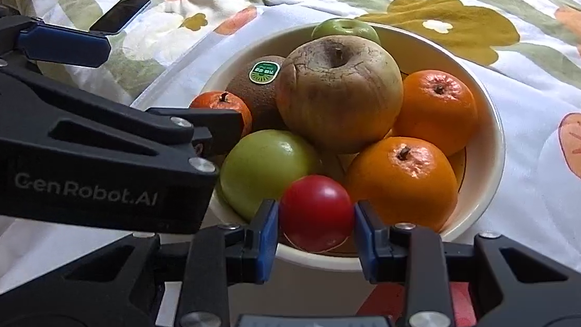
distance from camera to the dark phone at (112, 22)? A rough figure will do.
~71 cm
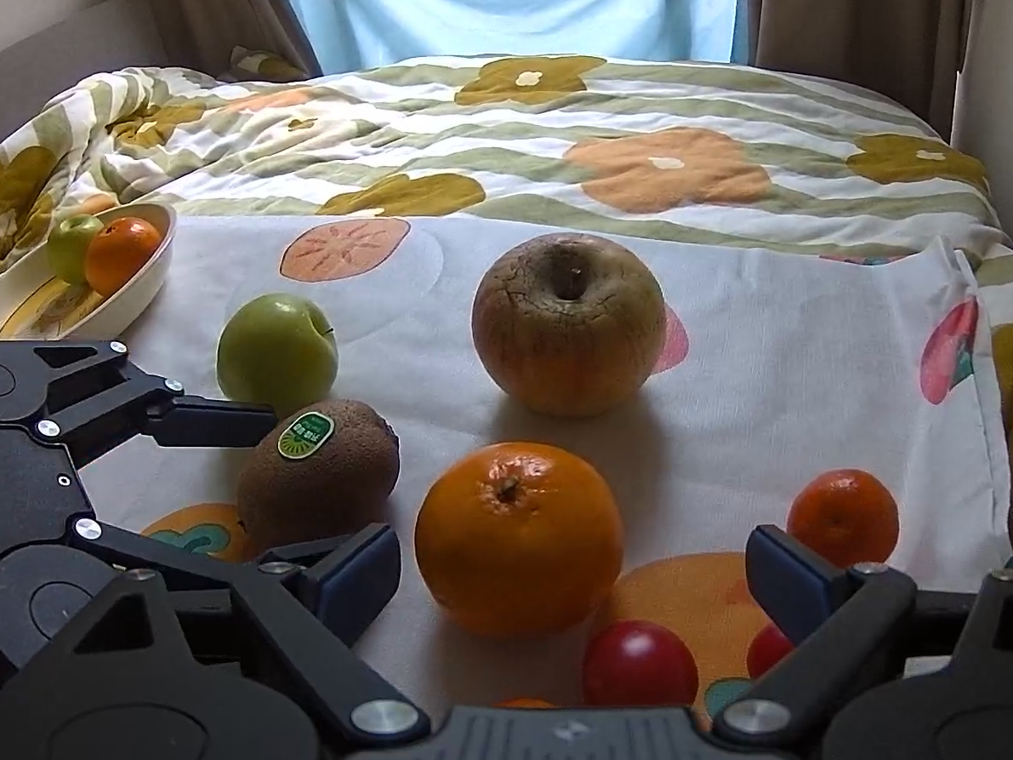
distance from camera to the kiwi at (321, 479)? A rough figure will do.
~20 cm
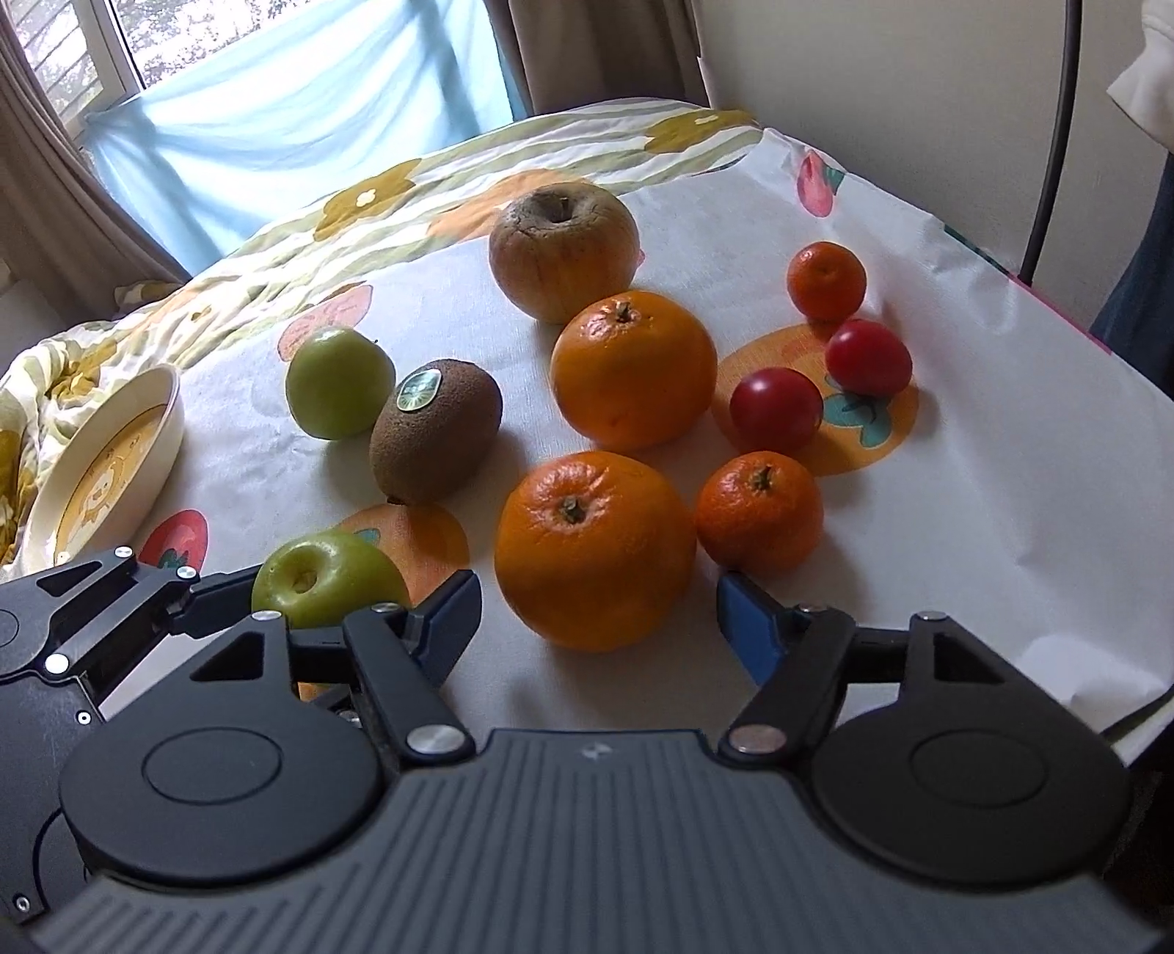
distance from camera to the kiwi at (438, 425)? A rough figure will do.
~20 cm
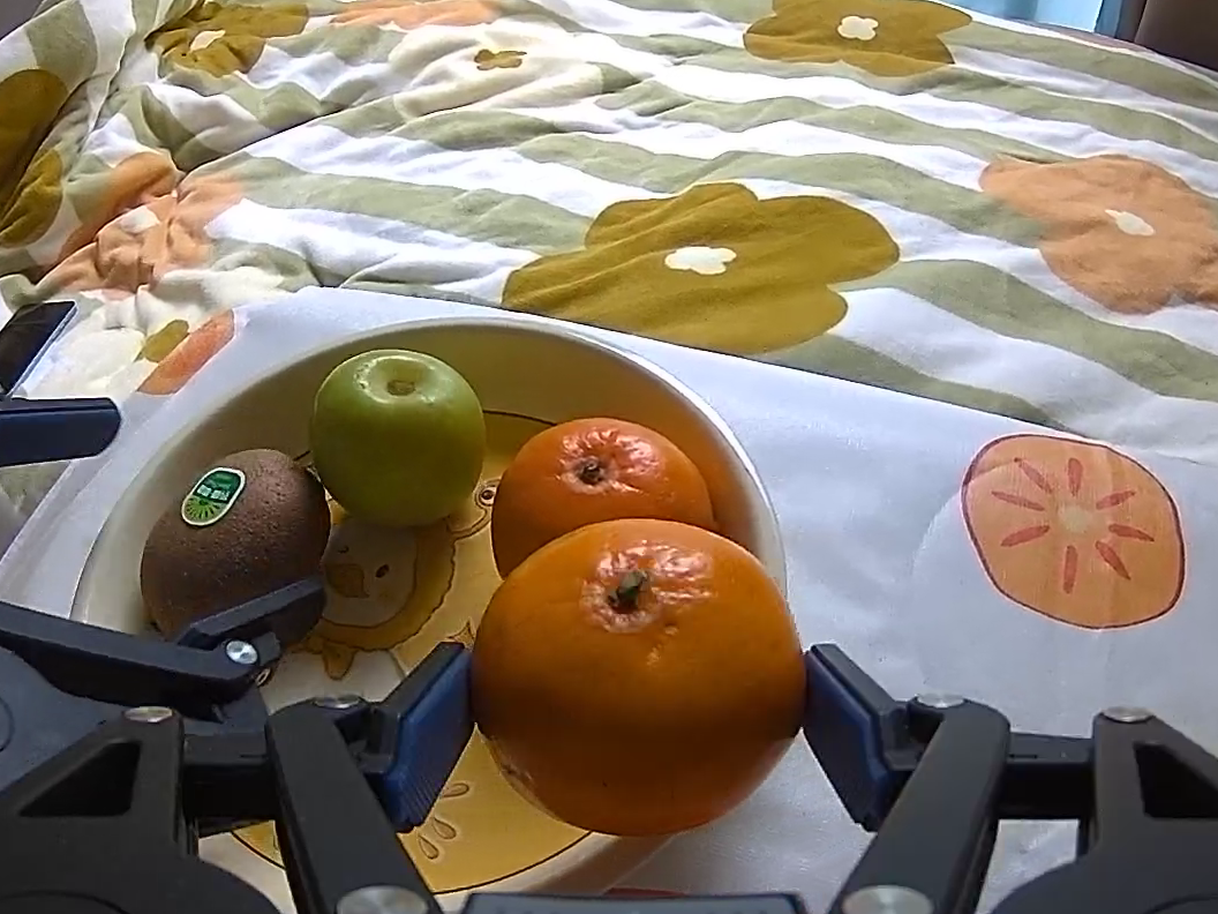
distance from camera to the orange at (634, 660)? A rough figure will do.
~12 cm
